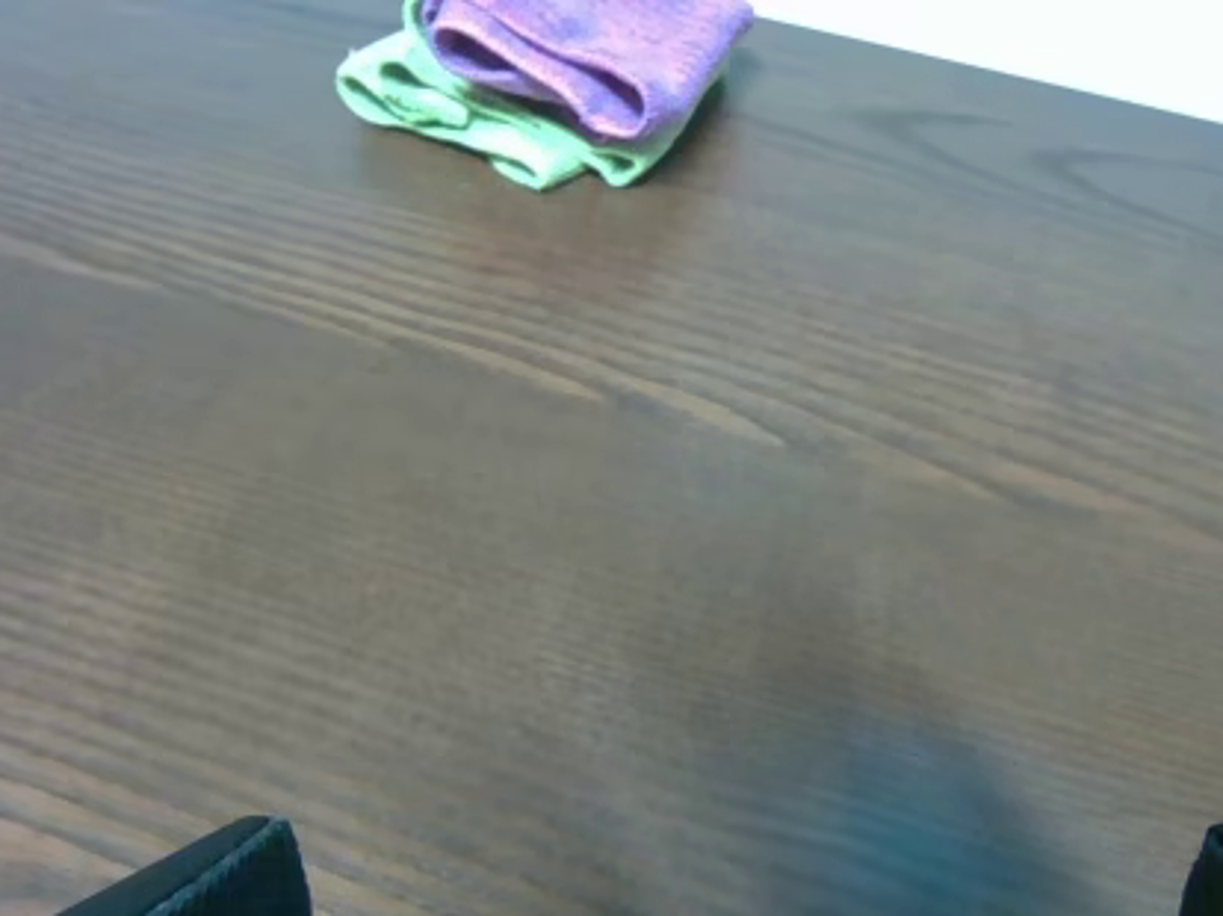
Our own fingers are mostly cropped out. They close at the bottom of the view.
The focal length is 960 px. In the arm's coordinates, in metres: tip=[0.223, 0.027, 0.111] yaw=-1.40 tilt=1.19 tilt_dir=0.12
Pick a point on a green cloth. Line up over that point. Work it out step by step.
Green cloth: pixel (406, 93)
Spot straight below the gripper: below the picture
Offset right in the picture ~ -0.126 m
Offset up in the picture ~ 0.358 m
Picture right, in the arm's axes = (cos(yaw), sin(yaw)) = (cos(-1.40), sin(-1.40)) = (0.170, -0.985)
Picture up, in the arm's axes = (-sin(yaw), cos(yaw)) = (0.985, 0.170)
Move = offset right * picture right + offset up * picture up = -0.126 * (0.170, -0.985) + 0.358 * (0.985, 0.170) = (0.331, 0.185) m
Goal = tip + move = (0.223, 0.027) + (0.331, 0.185) = (0.554, 0.212) m
Distance to move = sqrt(0.331**2 + 0.185**2) = 0.379 m
Already lined up (within 0.02 m)? 0.379 >= 0.02, so no
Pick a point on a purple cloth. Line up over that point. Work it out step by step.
Purple cloth: pixel (607, 57)
Spot straight below the gripper: below the picture
Offset right in the picture ~ -0.043 m
Offset up in the picture ~ 0.345 m
Picture right, in the arm's axes = (cos(yaw), sin(yaw)) = (cos(-1.40), sin(-1.40)) = (0.170, -0.985)
Picture up, in the arm's axes = (-sin(yaw), cos(yaw)) = (0.985, 0.170)
Move = offset right * picture right + offset up * picture up = -0.043 * (0.170, -0.985) + 0.345 * (0.985, 0.170) = (0.333, 0.101) m
Goal = tip + move = (0.223, 0.027) + (0.333, 0.101) = (0.556, 0.128) m
Distance to move = sqrt(0.333**2 + 0.101**2) = 0.348 m
Already lined up (within 0.02 m)? 0.348 >= 0.02, so no
